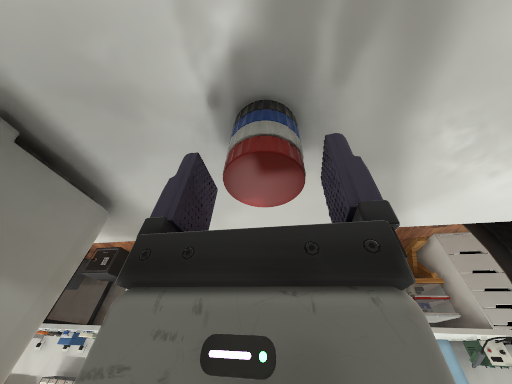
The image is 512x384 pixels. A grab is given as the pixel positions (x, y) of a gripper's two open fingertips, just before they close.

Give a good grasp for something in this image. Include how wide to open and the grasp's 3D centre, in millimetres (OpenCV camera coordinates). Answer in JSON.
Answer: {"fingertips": [[214, 152], [315, 154]], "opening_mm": 76, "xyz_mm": [6, -29, 142]}

